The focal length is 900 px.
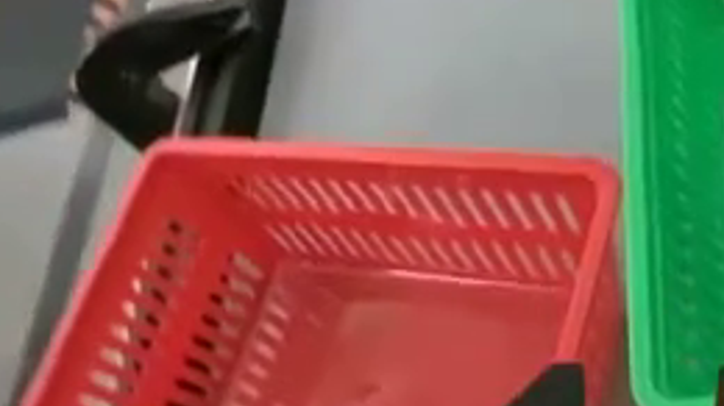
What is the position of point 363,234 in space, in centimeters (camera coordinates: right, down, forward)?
(0.2, 1.0, 28.3)

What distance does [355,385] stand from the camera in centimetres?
27.5

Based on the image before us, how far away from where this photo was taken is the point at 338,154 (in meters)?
0.25

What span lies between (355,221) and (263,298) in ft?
0.16

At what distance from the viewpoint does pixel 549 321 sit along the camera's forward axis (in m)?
0.25

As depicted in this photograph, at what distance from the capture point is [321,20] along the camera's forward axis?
0.36 metres

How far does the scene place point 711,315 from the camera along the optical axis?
0.20m

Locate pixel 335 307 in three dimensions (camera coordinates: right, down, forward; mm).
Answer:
(-7, 33, 292)

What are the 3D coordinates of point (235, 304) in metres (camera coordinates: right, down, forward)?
(-0.038, 0.033, 0.305)

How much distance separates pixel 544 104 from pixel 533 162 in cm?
7.1

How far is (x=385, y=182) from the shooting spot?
0.25m

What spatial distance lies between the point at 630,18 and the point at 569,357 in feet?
0.27

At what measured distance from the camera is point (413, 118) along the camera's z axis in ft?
1.03

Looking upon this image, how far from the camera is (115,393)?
28.0 cm

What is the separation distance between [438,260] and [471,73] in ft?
0.23

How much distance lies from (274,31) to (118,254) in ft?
0.40

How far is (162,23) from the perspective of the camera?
367mm
